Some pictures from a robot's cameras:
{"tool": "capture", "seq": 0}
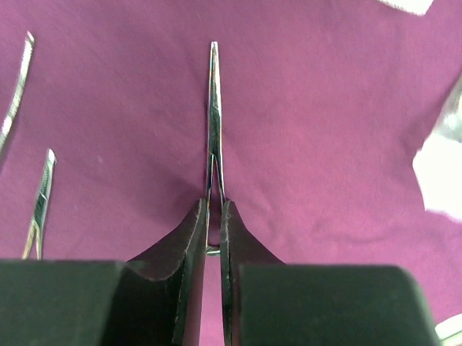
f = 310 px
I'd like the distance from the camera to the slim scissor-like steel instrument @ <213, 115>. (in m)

About 0.126 meters from the camera.

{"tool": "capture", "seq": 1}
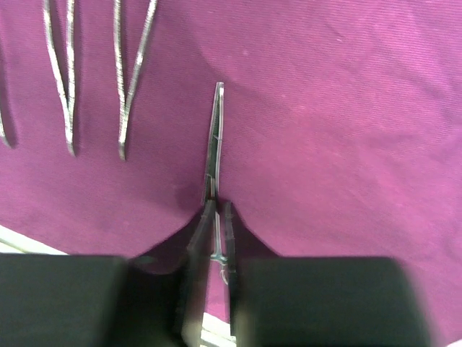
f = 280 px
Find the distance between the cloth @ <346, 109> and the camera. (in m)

About 0.118 meters.

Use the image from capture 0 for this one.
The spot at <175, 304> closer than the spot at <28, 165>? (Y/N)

Y

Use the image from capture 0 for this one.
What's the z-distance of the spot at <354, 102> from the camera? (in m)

Depth: 0.125 meters.

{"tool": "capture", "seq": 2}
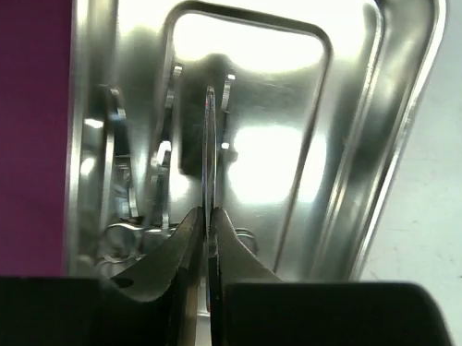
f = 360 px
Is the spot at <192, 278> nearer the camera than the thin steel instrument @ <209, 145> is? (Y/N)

Y

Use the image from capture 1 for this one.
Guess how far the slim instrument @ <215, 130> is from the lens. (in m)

Depth: 0.127 meters.

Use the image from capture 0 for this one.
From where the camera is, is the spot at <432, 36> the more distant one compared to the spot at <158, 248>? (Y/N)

Y

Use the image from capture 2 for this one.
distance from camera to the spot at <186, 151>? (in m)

Looks like 0.214 meters.

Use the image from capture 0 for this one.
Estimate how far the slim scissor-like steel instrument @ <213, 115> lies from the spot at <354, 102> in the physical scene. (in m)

The distance is about 0.057 meters.

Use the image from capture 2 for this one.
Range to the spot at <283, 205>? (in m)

I'd say 0.230 meters.

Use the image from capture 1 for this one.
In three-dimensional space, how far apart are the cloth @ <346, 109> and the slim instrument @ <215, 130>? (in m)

approx 0.057 meters

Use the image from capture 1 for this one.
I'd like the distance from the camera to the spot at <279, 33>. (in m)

Looks like 0.106 meters.

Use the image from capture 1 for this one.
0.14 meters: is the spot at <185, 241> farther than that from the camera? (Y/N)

N

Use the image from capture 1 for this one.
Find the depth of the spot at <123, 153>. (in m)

About 0.135 meters.

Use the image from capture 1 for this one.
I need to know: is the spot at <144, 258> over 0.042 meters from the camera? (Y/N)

Y

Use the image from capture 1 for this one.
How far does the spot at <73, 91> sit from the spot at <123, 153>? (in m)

The distance is about 0.034 meters.

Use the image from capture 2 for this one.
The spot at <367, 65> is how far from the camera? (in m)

0.207 meters.

